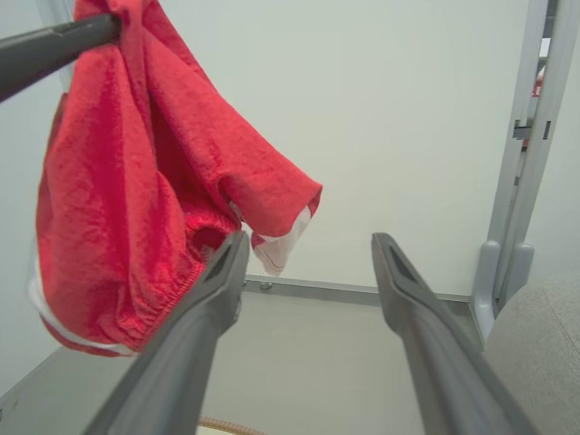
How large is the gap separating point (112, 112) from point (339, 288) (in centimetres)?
73.2

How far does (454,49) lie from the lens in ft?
1.719

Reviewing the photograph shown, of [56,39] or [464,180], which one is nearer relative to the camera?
[56,39]

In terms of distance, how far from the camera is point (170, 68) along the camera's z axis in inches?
6.43

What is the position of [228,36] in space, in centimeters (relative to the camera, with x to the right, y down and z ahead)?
(-12.3, -36.7, 62.2)

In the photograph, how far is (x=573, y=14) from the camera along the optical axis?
449 millimetres

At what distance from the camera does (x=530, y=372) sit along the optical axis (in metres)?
0.316

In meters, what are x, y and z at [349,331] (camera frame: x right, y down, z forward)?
(0.146, 0.277, 0.744)

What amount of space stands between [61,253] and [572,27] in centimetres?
72.0

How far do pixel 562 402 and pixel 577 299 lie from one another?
12.7cm

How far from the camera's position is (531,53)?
1.620ft

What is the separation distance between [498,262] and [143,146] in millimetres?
732

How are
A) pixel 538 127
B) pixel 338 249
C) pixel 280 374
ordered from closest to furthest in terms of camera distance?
1. pixel 538 127
2. pixel 280 374
3. pixel 338 249

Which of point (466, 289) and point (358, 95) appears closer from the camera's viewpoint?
point (358, 95)

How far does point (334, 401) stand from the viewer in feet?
1.919

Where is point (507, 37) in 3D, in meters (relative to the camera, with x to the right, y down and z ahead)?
(0.370, -0.306, 0.495)

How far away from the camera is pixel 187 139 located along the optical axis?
0.521 ft

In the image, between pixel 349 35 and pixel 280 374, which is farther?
pixel 280 374

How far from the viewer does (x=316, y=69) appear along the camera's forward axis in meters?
0.603

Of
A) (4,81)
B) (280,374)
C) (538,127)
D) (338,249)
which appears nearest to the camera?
(4,81)

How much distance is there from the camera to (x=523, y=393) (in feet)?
1.034

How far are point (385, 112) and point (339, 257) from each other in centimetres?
35.5

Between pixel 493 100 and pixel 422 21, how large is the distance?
19.1 cm
